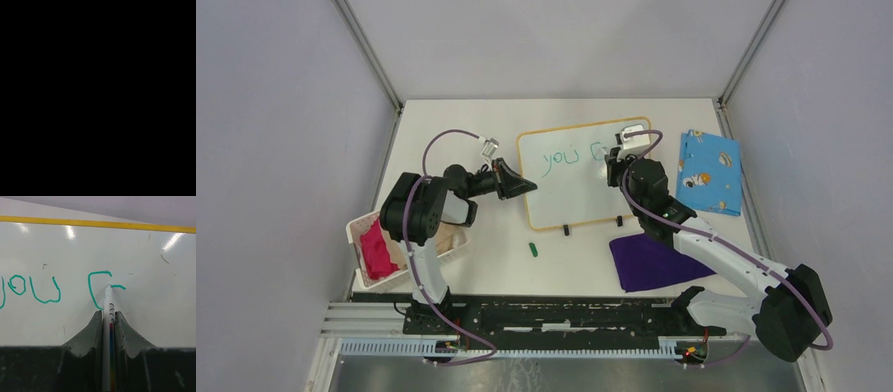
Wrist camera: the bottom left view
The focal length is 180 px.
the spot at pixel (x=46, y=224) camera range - 18.8 cm
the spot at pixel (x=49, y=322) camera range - 23.6 cm
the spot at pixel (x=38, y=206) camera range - 61.0 cm
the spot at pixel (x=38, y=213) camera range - 59.0 cm
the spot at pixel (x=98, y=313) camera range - 13.4 cm
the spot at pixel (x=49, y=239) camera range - 19.2 cm
